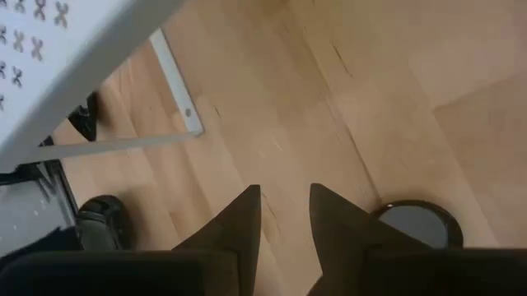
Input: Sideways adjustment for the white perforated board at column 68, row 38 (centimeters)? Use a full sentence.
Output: With respect to the gripper tips, the lateral displacement of the white perforated board at column 68, row 38 is 6.3 centimeters left.
